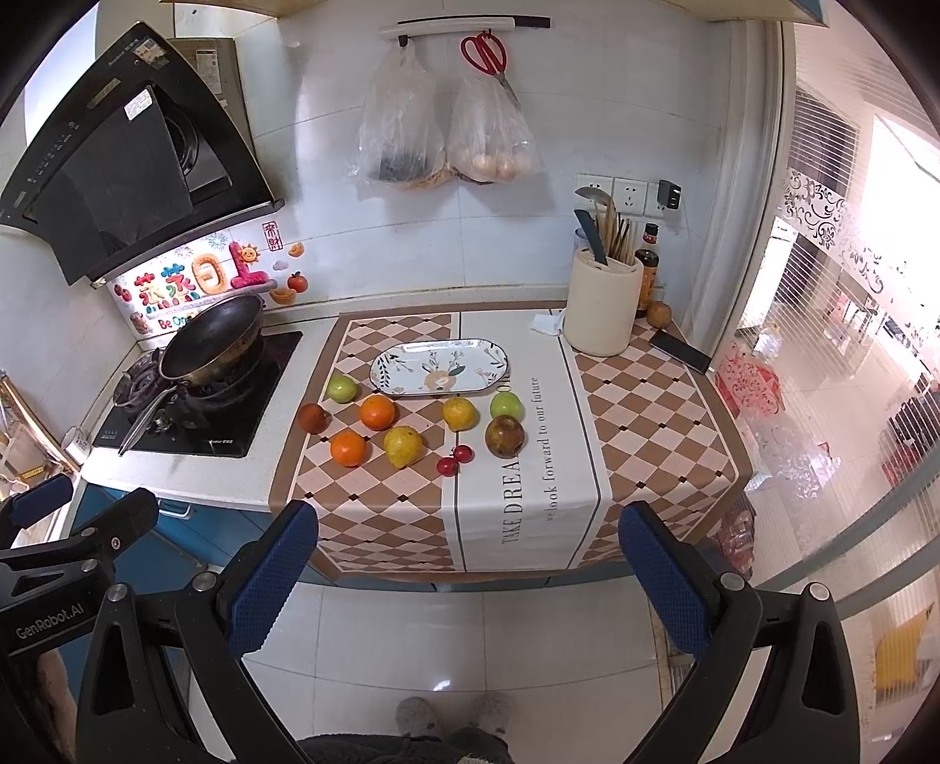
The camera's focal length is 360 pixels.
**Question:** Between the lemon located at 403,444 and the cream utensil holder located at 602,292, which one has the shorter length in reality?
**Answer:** the lemon

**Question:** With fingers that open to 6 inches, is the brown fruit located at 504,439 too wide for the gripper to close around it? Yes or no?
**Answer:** no

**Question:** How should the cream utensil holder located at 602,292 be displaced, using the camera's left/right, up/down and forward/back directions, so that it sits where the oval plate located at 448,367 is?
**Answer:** 11.9 inches to the left, 5.6 inches down, 3.8 inches forward

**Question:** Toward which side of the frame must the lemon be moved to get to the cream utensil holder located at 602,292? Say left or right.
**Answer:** right

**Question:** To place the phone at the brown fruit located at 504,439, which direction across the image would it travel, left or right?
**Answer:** left

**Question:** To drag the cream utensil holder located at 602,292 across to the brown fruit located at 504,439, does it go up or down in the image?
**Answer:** down

